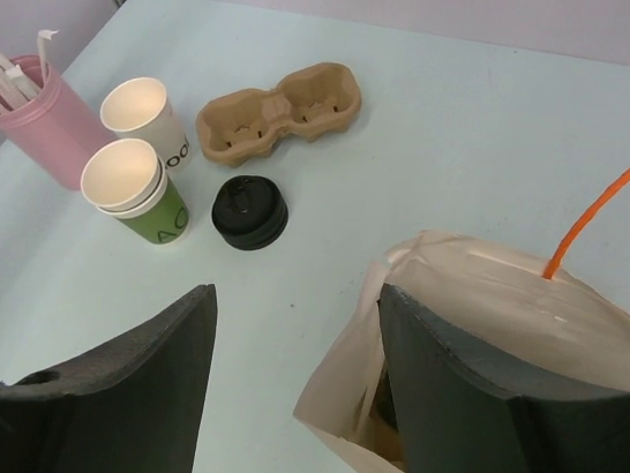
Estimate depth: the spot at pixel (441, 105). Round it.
60 cm
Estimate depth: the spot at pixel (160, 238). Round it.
54 cm
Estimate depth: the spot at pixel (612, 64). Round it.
59 cm
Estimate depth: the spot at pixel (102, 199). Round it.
48 cm
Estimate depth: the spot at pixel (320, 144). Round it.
60 cm
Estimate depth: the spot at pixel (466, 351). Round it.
9 cm
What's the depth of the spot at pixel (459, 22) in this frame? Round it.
63 cm
